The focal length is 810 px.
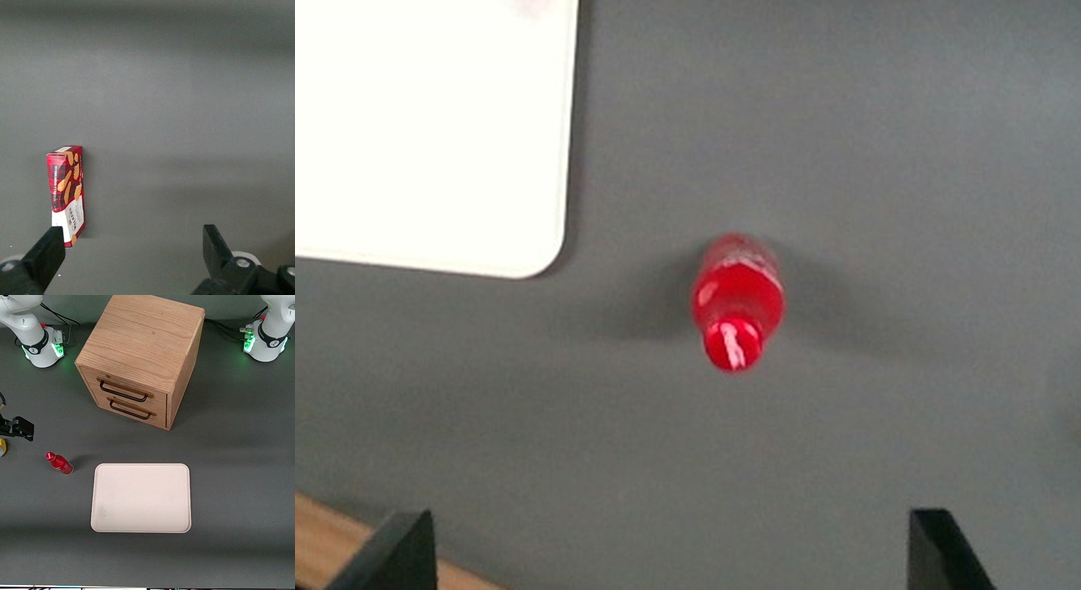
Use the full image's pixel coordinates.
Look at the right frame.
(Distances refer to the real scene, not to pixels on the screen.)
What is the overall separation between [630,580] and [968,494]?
259 millimetres

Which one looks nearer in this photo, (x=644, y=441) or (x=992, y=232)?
(x=992, y=232)

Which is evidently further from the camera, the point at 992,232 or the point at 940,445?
the point at 940,445

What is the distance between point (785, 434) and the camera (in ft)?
1.908

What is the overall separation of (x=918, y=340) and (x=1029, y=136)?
0.158 m

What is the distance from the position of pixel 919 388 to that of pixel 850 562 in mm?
142

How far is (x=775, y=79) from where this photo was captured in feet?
1.722

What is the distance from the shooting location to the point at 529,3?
523 millimetres

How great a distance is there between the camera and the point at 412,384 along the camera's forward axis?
23.19 inches

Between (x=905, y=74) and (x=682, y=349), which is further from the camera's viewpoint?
(x=682, y=349)

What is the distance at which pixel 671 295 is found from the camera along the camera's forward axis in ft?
1.847

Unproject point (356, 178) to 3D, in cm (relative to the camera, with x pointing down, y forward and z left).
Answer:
(-8.1, 55.6, 22.8)

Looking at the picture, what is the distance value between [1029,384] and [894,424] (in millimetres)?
99

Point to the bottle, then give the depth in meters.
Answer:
(735,298), 0.410 meters

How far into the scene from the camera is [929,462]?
58.0cm

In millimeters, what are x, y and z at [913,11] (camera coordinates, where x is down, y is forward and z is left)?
(-185, 510, -147)

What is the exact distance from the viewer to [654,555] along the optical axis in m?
0.609

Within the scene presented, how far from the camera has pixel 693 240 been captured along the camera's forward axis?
1.815 feet
